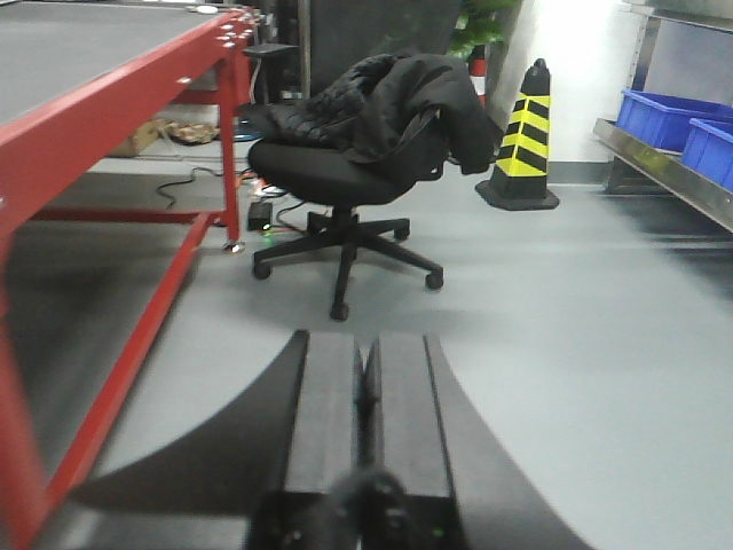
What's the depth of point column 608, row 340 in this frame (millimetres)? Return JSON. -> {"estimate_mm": 1622}
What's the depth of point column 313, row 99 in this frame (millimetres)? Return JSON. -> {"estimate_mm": 1752}
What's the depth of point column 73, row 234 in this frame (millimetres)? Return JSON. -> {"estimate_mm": 2117}
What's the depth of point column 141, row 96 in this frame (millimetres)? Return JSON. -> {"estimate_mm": 1019}
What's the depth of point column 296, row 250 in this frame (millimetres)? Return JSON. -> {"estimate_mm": 1845}
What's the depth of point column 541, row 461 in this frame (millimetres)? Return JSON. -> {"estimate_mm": 1226}
